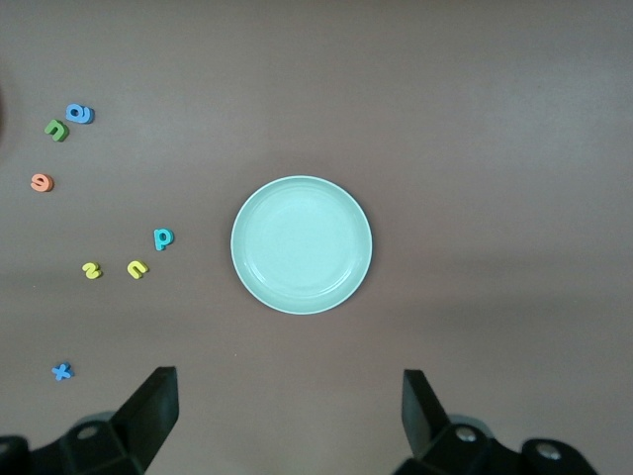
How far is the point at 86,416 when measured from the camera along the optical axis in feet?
2.03

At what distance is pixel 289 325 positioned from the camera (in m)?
0.58

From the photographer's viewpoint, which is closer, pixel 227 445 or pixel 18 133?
pixel 18 133

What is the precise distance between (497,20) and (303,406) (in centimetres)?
62.6

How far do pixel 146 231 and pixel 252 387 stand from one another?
0.29 meters

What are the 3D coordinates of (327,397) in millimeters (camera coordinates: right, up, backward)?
(14, -250, -602)

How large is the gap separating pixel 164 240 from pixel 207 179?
11.1cm

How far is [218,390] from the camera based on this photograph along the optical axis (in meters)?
0.61

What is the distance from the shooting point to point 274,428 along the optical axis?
614mm

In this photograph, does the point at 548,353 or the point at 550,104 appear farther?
the point at 548,353

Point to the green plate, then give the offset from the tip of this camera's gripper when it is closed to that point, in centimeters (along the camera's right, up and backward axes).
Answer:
[302, 245], offset (-1.4, 5.0, -39.5)

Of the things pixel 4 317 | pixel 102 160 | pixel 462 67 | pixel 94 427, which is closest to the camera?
pixel 94 427

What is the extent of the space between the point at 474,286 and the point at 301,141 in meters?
0.33

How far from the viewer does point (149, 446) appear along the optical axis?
0.411 ft

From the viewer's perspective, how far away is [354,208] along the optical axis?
0.53 meters

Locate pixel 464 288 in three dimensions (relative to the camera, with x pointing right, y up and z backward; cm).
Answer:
(21.6, -7.3, -56.8)

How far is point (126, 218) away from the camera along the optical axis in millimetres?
565

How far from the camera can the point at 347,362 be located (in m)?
0.59
